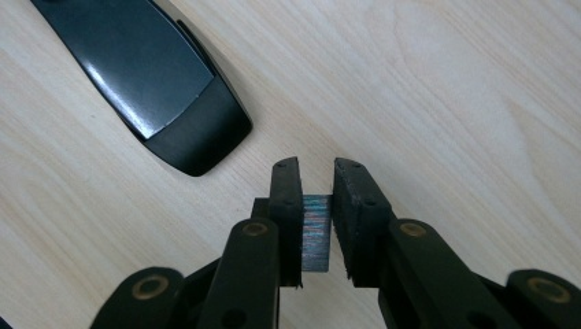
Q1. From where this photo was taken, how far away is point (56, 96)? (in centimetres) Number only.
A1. 15.3

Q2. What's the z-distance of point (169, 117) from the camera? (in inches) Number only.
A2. 5.2

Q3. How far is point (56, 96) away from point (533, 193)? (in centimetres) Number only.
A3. 24.2

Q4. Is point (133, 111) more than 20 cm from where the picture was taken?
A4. No.

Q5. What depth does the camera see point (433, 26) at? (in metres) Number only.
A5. 0.140

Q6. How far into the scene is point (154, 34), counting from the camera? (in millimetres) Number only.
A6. 131

